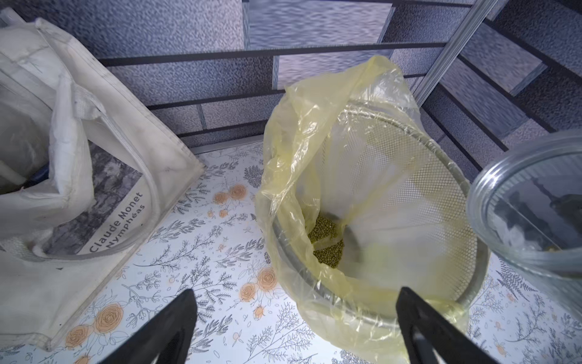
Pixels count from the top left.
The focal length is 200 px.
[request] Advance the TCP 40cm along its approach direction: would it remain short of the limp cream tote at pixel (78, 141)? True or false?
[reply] false
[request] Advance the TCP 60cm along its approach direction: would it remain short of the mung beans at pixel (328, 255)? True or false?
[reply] false
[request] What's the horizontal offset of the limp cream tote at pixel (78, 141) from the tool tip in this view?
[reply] 269mm left
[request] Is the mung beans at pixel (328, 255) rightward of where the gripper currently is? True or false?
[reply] true
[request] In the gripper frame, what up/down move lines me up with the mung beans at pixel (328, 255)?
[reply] 229mm down
